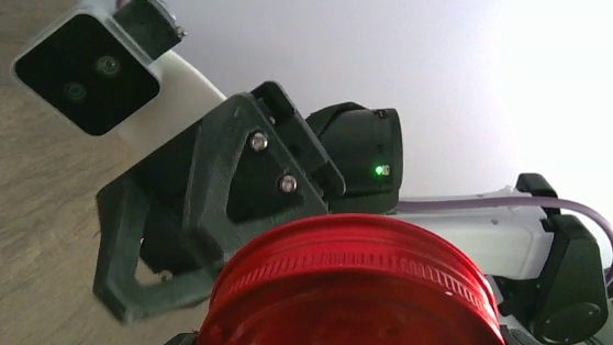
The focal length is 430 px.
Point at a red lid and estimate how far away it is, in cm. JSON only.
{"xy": [348, 343], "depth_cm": 7.7}
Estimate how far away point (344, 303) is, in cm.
7.3
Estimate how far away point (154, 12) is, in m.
0.18
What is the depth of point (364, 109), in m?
0.29
